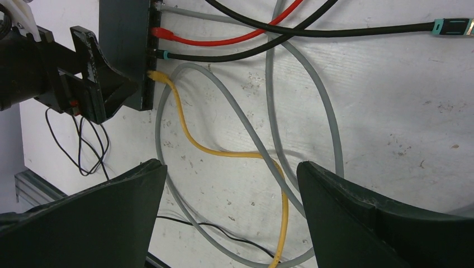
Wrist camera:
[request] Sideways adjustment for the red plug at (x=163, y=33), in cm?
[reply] That's 9.1 centimeters to the left.
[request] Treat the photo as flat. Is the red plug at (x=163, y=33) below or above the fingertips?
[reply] In the photo, the red plug at (x=163, y=33) is above the fingertips.
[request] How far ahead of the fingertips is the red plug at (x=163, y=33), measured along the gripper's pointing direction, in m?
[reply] 0.224 meters forward.
